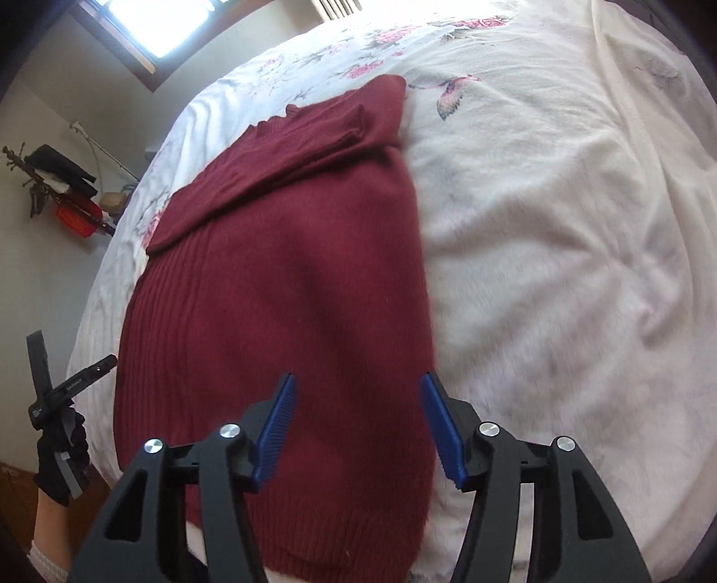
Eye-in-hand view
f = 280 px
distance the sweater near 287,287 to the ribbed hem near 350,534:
19.0 cm
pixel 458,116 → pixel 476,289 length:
19.2 cm
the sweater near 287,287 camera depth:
21.7 cm
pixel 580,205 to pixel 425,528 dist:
23.2 cm
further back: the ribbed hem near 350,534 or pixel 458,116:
pixel 458,116
